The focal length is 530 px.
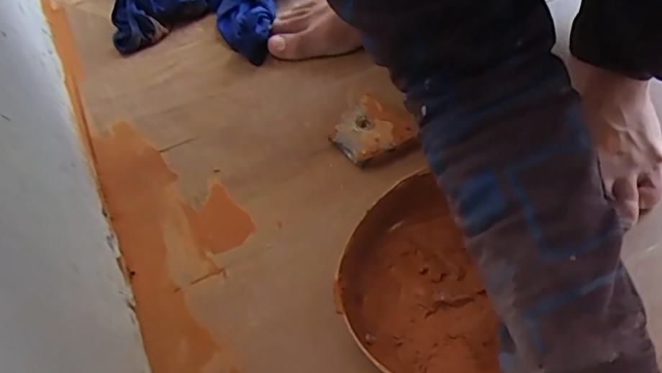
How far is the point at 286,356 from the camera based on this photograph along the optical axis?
367 mm

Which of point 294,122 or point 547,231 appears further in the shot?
point 294,122

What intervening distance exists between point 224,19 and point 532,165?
0.45m

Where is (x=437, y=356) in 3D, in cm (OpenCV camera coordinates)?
(7.2, 11.4, 34.6)

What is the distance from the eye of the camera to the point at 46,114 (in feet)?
1.45

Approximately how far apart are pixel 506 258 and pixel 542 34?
135 mm

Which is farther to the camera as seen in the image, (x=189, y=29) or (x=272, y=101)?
(x=189, y=29)

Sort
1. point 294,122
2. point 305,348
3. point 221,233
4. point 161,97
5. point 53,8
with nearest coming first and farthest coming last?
point 305,348, point 221,233, point 294,122, point 161,97, point 53,8

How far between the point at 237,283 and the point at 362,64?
26.8cm

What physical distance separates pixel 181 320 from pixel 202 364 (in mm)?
41

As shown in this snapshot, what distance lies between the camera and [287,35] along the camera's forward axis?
1.875 ft

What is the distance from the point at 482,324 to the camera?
1.164ft

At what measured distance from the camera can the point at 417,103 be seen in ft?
1.01

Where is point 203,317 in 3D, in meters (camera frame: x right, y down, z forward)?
(-0.091, 0.096, 0.395)

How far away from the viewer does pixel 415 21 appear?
0.28m

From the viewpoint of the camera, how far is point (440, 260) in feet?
1.29

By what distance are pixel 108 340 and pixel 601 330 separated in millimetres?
279

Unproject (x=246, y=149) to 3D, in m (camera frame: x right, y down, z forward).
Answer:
(-0.075, -0.033, 0.496)

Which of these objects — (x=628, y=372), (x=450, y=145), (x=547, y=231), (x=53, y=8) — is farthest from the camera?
(x=53, y=8)

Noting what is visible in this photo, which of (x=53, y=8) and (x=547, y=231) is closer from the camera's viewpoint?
(x=547, y=231)

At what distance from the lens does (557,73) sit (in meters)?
0.30

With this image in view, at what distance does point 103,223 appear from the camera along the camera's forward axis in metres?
0.44

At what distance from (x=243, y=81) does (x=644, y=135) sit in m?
0.38
